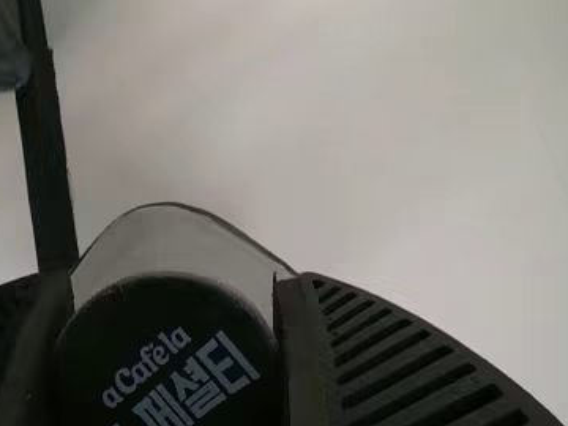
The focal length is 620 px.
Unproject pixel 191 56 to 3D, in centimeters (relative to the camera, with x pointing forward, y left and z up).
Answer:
(30.4, 4.6, 7.6)

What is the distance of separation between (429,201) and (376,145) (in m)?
0.039

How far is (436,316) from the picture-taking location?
311mm

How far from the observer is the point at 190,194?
0.959 ft

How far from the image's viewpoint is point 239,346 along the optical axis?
0.093 m

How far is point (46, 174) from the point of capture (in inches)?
10.94

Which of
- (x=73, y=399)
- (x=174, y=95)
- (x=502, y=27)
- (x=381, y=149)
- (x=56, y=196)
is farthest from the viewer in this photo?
(x=502, y=27)

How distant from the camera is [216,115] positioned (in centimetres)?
30.2

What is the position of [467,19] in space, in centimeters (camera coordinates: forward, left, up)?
(34.4, -9.6, 10.1)

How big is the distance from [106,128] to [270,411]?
0.222 m

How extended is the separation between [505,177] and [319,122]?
0.102 metres

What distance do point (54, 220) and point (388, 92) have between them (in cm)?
17.7

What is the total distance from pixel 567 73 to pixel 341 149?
136mm

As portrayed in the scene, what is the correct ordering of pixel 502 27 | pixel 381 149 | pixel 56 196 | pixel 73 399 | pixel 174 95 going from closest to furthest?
pixel 73 399 → pixel 56 196 → pixel 174 95 → pixel 381 149 → pixel 502 27

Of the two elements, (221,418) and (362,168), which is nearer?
(221,418)

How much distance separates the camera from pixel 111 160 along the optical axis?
0.286 m

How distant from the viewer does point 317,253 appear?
302 mm

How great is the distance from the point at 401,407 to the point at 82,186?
0.230 metres

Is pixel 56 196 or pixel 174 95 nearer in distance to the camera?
pixel 56 196

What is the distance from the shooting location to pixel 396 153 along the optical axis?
321mm

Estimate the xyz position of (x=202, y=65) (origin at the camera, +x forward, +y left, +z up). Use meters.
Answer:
(0.305, 0.040, 0.072)

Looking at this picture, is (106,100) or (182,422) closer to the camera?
(182,422)

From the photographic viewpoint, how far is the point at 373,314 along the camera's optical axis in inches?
4.00
